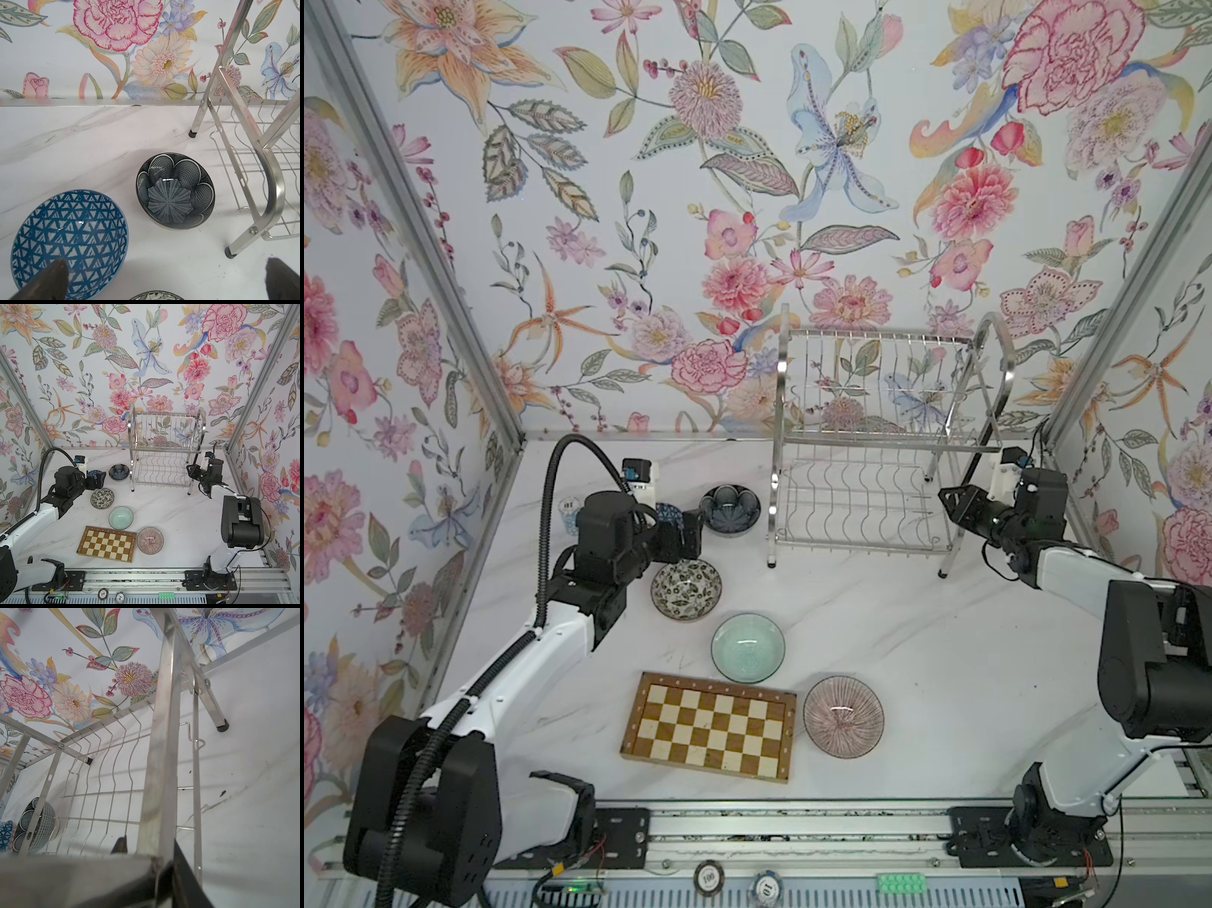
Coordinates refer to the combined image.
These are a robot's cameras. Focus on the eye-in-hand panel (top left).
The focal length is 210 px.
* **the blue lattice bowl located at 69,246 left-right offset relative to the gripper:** left by 12 centimetres
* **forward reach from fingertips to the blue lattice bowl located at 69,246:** 13 centimetres
